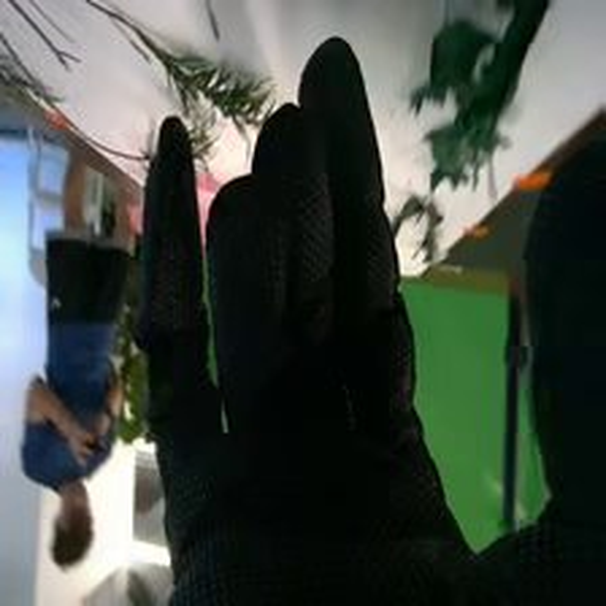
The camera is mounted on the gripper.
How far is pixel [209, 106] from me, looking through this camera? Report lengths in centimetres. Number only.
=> 17.6
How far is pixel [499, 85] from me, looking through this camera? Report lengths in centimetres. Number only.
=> 13.2
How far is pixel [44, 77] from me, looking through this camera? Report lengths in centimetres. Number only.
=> 17.5
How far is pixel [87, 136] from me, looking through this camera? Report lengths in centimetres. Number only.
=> 22.1
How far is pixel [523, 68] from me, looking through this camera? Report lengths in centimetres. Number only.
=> 12.3
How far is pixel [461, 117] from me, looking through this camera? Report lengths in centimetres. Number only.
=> 15.2
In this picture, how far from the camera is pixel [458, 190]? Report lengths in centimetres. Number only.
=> 21.3
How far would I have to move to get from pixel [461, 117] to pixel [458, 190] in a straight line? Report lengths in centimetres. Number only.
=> 6.9
